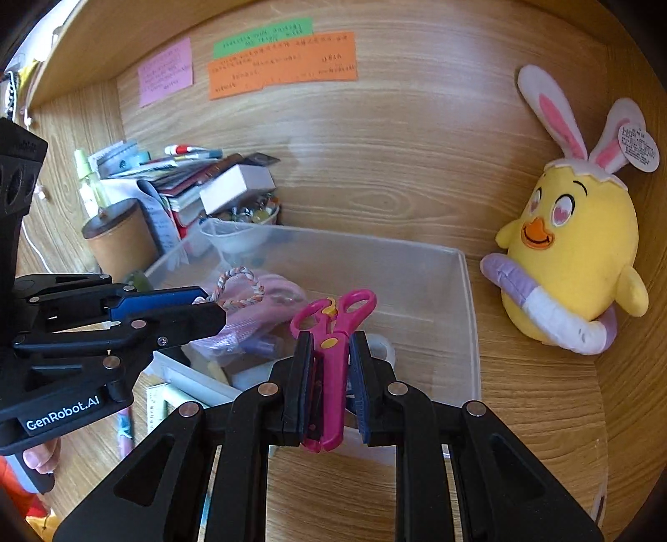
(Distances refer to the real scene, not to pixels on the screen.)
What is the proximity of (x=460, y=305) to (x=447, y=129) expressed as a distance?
0.193 meters

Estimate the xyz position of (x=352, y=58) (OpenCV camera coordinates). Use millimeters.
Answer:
(25, -237, 204)

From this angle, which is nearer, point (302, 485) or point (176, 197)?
point (302, 485)

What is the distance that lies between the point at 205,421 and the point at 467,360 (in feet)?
0.421

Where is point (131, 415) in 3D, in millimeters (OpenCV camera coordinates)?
(-176, 124, 155)

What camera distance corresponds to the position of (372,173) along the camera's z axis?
0.286 meters

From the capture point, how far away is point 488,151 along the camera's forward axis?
0.220 m

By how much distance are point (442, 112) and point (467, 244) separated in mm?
167

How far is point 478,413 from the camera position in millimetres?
61

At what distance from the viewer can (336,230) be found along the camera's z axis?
1.136ft

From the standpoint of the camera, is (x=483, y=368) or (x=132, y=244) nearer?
(x=483, y=368)

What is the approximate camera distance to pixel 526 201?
9.16 inches

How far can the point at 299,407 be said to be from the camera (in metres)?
0.074

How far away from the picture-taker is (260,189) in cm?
29.7

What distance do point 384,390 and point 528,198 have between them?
0.979 ft

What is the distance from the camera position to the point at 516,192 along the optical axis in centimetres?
23.2

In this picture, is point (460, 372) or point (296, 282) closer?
point (460, 372)
